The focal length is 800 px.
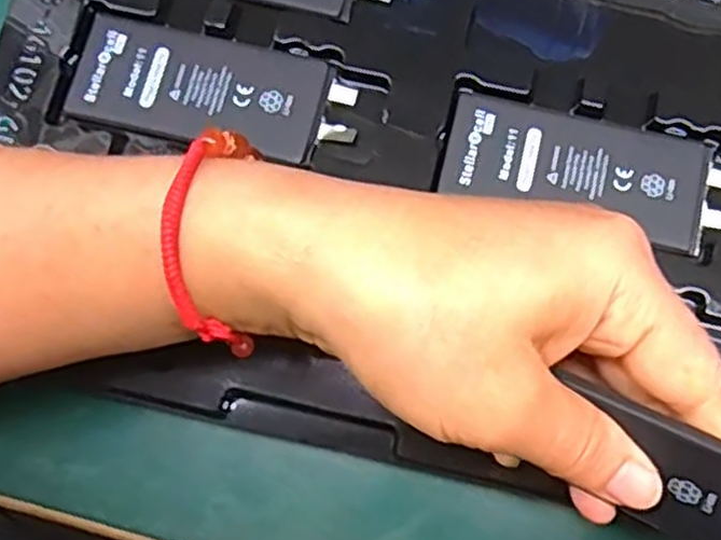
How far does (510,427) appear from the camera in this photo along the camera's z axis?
0.187 meters

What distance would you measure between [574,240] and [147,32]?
206mm

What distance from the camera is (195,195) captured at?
20.5cm

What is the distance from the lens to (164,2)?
31.7 centimetres

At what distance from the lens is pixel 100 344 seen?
0.243 metres

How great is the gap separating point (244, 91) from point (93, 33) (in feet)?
0.212

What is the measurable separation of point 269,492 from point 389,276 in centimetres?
17.3

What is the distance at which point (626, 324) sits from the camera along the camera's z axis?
18.9 centimetres

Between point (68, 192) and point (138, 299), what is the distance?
34 mm

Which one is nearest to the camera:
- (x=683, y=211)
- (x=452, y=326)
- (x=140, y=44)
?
(x=452, y=326)

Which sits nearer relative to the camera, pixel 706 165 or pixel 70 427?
pixel 706 165

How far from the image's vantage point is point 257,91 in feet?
1.006

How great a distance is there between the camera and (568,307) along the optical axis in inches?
7.28

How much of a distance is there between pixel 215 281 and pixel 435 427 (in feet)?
0.212

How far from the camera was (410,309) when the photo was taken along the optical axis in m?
0.181

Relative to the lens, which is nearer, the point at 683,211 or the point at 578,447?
the point at 578,447

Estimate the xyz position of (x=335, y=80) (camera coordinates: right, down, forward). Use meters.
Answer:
(-0.010, -0.074, 0.306)

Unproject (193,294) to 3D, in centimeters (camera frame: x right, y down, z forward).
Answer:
(-4.2, 0.6, 21.0)

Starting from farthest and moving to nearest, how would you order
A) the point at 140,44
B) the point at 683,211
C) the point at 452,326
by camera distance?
the point at 140,44, the point at 683,211, the point at 452,326

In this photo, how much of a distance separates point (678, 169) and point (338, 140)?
0.422ft

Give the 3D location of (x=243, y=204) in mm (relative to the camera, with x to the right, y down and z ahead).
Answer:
(-29, -17, 200)

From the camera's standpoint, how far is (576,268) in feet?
0.602
